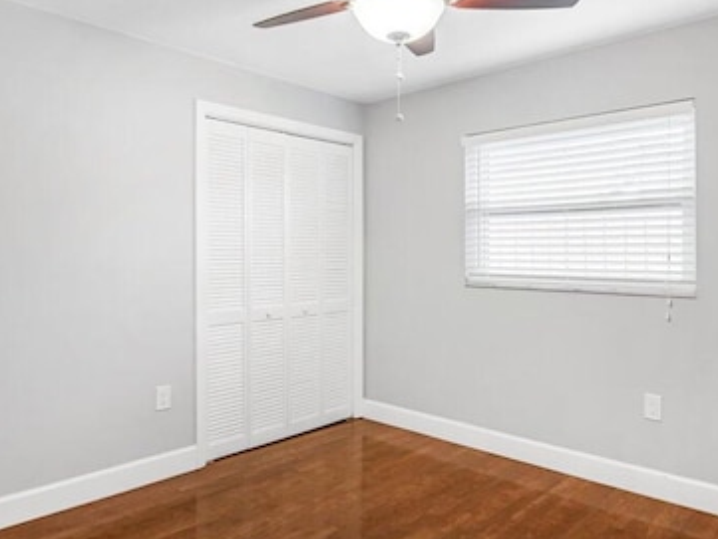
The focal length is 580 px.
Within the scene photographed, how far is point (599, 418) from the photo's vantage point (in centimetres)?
311

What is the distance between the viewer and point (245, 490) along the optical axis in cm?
307

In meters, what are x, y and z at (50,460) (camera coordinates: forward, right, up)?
(2.82, -1.44, -0.89)

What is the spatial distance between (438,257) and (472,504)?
5.20 ft

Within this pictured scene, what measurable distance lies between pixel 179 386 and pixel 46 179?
50.9 inches

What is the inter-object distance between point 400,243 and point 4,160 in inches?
94.9

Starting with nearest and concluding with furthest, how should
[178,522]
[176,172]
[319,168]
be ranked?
[178,522]
[176,172]
[319,168]

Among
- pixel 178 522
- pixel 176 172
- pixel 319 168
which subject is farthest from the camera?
pixel 319 168

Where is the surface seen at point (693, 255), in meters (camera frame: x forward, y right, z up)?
(2.77, 1.62, 0.07)

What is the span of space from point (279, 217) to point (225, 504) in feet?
5.73

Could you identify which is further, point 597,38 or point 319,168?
point 319,168

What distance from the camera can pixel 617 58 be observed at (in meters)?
2.98

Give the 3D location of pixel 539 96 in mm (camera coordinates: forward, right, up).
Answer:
(3310, 1055, 1008)

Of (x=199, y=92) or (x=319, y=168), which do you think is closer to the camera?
(x=199, y=92)

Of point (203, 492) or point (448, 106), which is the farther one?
point (448, 106)

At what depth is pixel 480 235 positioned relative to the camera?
3.66 m

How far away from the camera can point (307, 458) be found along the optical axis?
3523 millimetres

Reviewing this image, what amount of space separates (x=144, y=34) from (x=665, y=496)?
3.53 meters

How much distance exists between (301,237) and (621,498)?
2.42 m

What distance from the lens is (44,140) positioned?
2.76 metres

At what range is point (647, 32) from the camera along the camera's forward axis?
113 inches

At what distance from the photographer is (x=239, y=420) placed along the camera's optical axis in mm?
3626

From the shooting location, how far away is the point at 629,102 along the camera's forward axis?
9.67 ft
